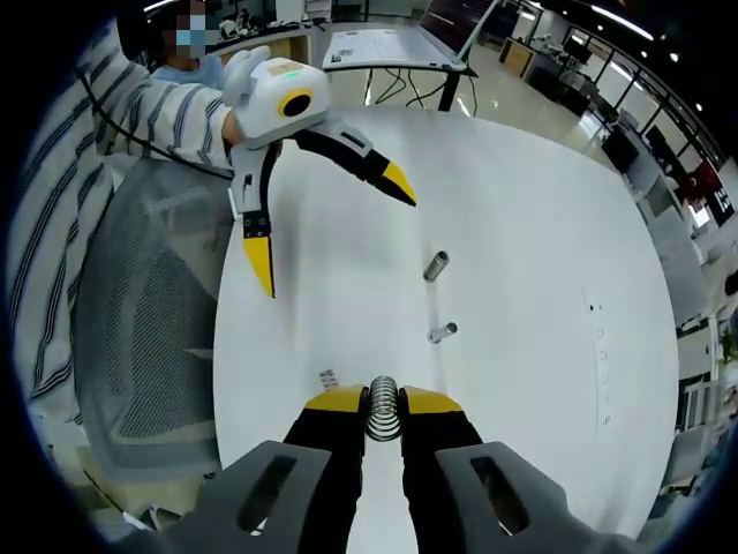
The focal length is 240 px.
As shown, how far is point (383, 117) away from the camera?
429 millimetres

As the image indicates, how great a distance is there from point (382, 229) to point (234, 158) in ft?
0.681

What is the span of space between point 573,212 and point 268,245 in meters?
0.559

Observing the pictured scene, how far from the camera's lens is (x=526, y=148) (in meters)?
0.449

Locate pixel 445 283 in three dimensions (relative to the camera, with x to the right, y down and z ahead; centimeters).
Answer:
(8.4, 0.3, 30.0)

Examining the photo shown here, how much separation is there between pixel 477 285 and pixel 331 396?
261 millimetres

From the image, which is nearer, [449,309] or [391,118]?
[449,309]

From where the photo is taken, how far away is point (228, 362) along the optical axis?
0.242m

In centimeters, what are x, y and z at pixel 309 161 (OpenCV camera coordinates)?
(-11.7, -20.2, 36.4)

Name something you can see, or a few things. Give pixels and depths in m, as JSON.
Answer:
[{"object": "held spring", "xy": [382, 405], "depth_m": 0.103}]

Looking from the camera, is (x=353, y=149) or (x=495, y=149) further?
(x=495, y=149)

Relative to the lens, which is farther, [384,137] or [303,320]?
[384,137]

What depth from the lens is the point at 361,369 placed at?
10.04 inches

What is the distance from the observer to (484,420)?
9.44 inches

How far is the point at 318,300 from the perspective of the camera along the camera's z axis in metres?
0.280

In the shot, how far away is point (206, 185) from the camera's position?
27.7cm

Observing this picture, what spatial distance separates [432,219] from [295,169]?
9.30 inches

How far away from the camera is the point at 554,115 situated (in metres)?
2.159
